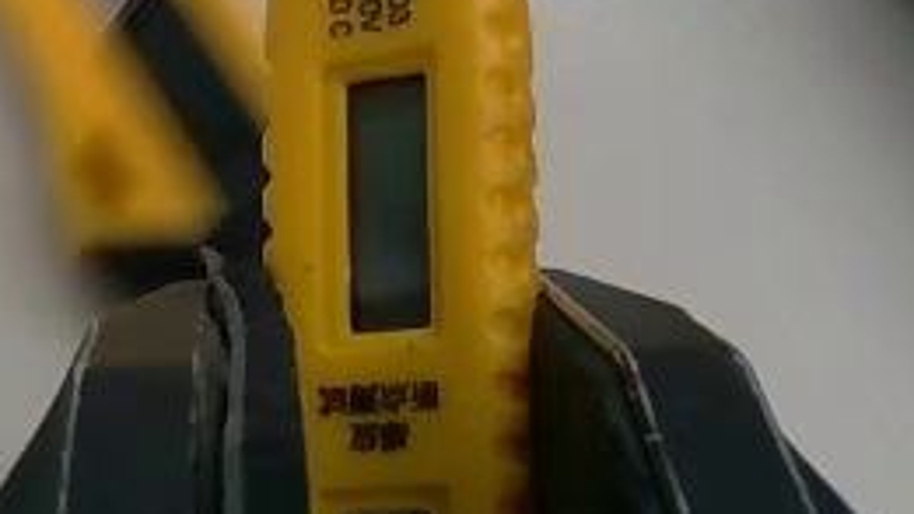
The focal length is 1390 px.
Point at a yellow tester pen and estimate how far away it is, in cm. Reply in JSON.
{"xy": [400, 211], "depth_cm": 8.5}
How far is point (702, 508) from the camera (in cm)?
6.3
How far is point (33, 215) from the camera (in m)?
0.162
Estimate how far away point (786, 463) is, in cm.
6.5
